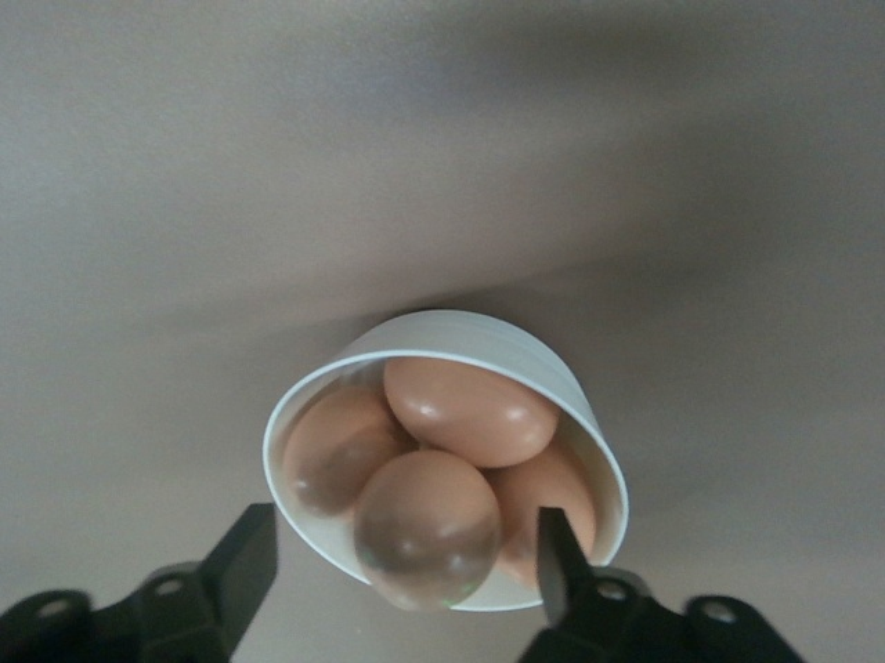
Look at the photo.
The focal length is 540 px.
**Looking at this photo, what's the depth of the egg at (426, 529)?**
5.7 inches

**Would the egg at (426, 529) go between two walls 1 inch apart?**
no

